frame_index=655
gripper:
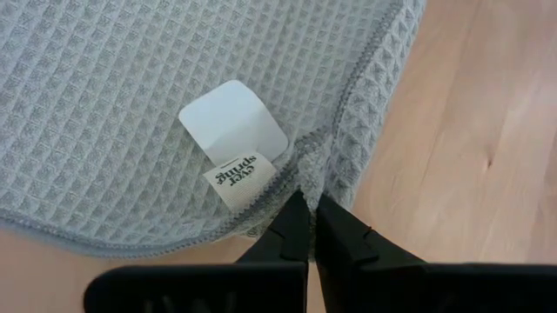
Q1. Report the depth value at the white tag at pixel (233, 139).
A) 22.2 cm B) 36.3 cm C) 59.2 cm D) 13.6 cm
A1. D) 13.6 cm

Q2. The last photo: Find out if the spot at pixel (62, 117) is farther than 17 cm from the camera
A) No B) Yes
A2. A) No

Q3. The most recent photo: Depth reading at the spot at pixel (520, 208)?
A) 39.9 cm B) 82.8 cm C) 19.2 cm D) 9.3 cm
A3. C) 19.2 cm

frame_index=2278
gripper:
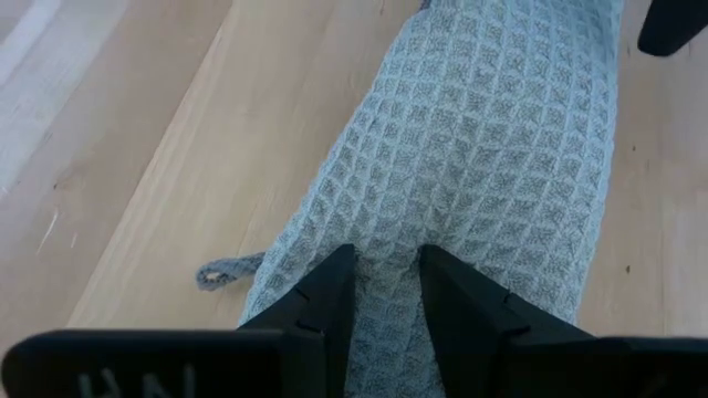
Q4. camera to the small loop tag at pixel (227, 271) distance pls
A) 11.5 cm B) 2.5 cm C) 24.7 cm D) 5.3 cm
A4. A) 11.5 cm

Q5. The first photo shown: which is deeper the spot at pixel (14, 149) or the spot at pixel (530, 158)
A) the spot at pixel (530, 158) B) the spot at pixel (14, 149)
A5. A) the spot at pixel (530, 158)

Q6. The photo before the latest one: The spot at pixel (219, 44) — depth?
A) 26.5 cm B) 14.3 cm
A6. B) 14.3 cm

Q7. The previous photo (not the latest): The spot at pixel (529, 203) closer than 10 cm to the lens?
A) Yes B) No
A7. B) No

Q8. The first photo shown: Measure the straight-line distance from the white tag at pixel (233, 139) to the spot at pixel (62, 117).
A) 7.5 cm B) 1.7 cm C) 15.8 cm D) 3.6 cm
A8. A) 7.5 cm

